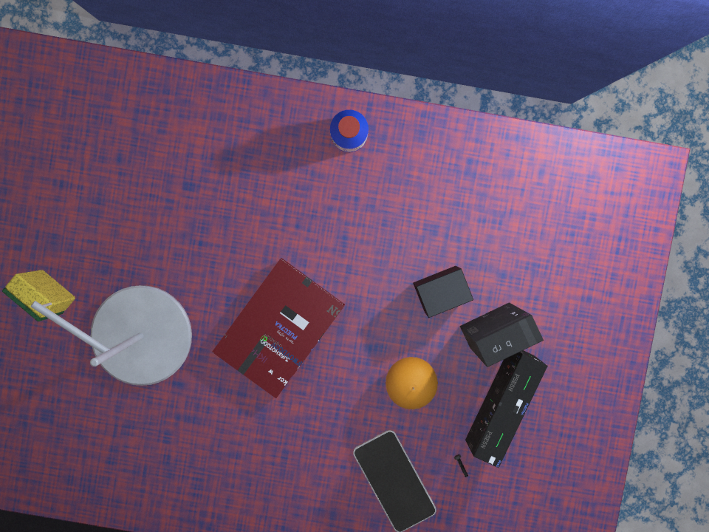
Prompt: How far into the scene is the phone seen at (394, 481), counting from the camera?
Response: ~137 cm

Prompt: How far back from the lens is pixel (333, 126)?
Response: ~126 cm

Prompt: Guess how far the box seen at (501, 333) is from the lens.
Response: ~119 cm

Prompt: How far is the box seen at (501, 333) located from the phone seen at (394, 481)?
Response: ~33 cm

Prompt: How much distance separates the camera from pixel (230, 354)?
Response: ~134 cm

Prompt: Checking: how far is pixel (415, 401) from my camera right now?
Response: ~131 cm

